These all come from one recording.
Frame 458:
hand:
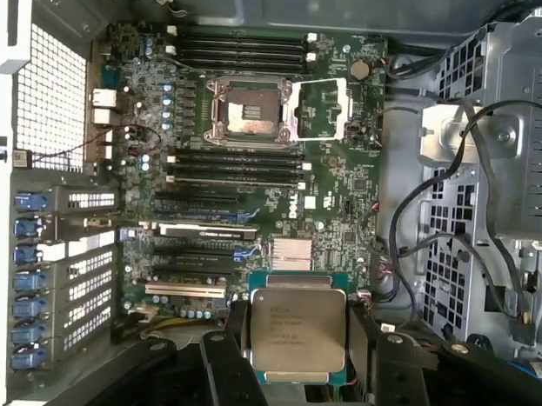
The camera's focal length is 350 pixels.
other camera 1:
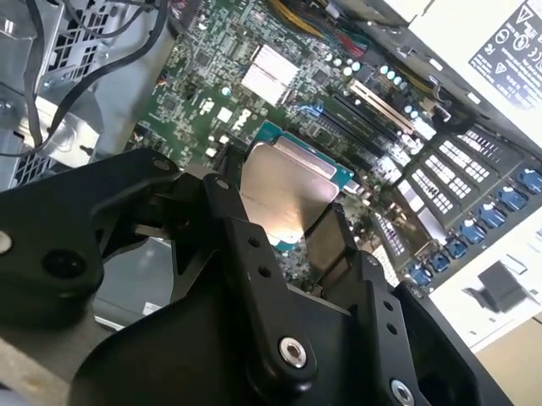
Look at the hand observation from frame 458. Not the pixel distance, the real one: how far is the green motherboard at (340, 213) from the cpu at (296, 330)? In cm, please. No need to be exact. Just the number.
24
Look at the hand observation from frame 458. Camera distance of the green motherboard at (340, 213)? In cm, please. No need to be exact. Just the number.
38
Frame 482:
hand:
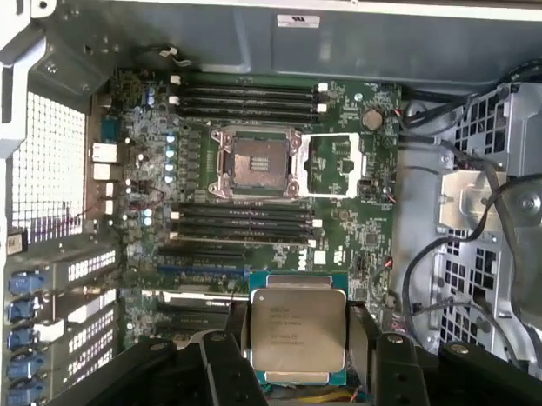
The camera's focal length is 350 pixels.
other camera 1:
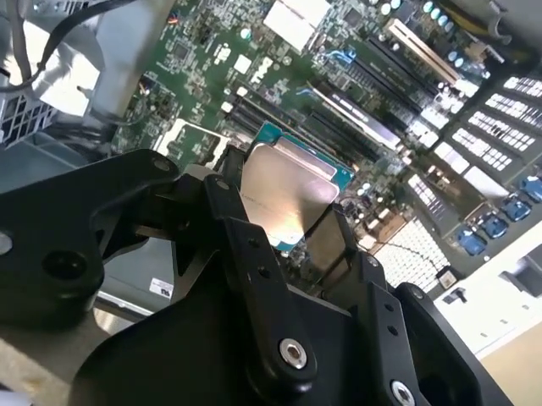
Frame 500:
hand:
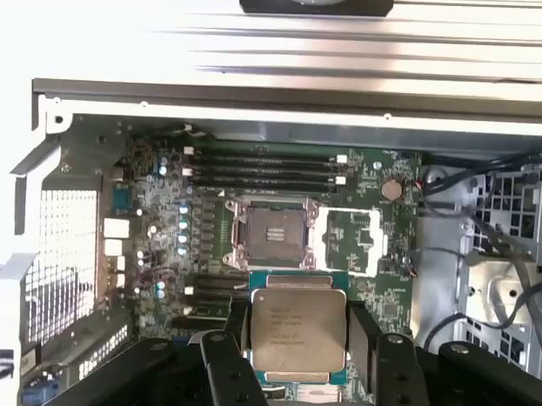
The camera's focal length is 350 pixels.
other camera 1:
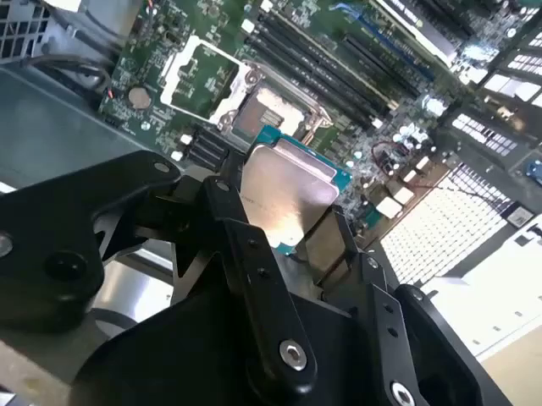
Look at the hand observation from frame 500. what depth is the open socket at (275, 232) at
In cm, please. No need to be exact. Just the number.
35
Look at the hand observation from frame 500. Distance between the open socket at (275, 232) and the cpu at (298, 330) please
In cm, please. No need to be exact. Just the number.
19
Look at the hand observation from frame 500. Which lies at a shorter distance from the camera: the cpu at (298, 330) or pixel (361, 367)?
pixel (361, 367)
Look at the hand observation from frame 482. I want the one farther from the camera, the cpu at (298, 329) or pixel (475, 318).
pixel (475, 318)
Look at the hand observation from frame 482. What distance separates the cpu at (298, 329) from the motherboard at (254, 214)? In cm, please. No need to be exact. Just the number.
21
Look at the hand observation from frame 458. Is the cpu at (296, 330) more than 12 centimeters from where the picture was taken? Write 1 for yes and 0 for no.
1
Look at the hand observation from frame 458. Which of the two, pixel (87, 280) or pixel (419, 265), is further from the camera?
pixel (419, 265)
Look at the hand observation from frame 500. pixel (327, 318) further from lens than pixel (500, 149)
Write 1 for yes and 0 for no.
0
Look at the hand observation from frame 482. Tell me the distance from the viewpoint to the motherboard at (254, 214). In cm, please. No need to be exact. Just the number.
36
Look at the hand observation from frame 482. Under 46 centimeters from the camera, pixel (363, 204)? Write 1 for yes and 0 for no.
1
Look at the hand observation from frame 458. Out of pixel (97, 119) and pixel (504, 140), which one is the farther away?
pixel (97, 119)
